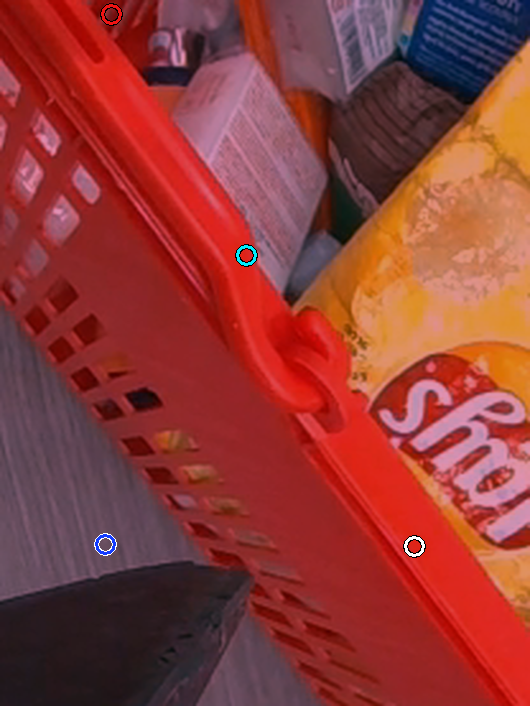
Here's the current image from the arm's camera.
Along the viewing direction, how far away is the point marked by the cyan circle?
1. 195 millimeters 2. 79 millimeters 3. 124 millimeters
1. 195 millimeters
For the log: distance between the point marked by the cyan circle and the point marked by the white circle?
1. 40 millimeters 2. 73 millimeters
2. 73 millimeters
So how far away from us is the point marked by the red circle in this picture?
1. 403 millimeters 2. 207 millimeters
1. 403 millimeters
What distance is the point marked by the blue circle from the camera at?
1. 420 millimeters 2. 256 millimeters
1. 420 millimeters
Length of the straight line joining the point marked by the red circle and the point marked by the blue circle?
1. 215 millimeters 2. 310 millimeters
1. 215 millimeters
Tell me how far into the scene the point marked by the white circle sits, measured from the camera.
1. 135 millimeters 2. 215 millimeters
2. 215 millimeters
